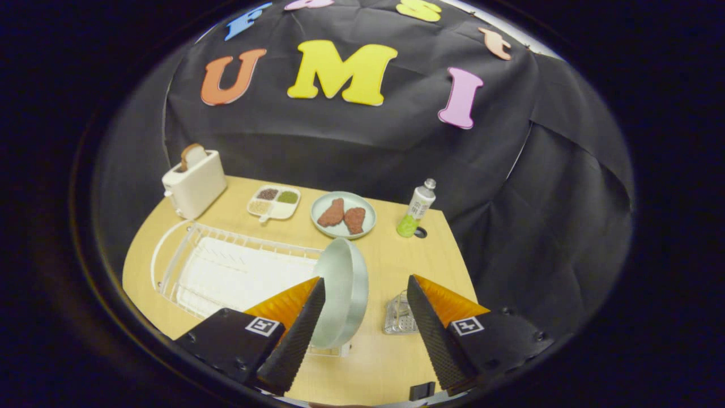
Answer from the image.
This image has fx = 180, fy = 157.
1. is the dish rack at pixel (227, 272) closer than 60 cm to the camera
yes
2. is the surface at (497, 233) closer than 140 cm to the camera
yes
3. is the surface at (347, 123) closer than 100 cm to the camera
yes
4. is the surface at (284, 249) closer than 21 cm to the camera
no
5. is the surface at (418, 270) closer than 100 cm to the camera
yes
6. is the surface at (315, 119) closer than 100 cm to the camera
yes
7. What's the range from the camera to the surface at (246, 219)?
47.0 cm
